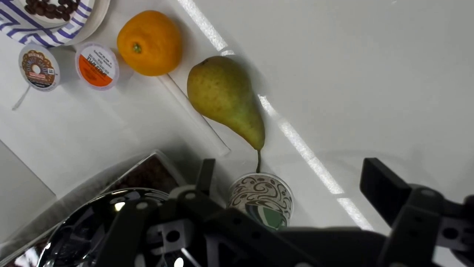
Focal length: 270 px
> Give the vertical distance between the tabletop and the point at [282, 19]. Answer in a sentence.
Its height is 0.000 meters.
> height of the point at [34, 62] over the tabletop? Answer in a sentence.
Its height is 0.049 meters.
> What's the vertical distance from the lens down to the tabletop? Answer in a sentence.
It's 0.308 meters up.
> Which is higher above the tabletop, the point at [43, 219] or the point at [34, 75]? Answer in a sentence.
It's the point at [43, 219].
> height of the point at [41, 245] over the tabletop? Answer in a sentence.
Its height is 0.172 meters.
